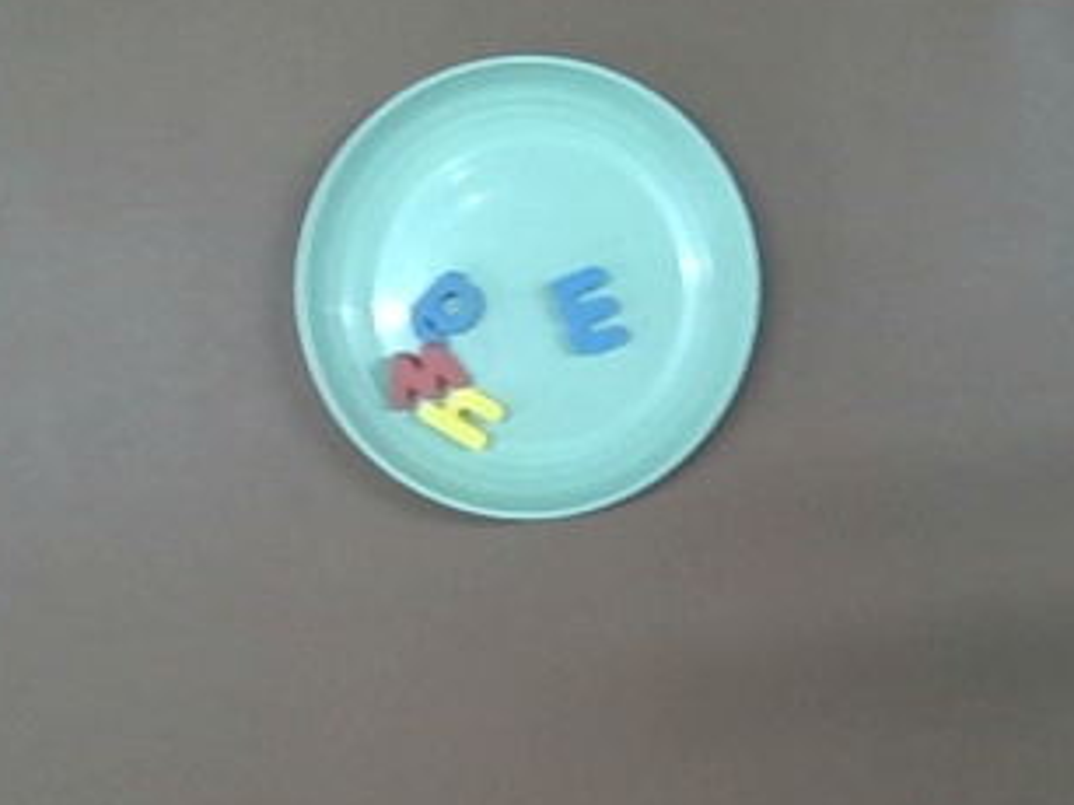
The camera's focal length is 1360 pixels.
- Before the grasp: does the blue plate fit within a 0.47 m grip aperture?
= Yep.
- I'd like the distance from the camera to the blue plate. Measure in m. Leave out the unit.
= 0.605
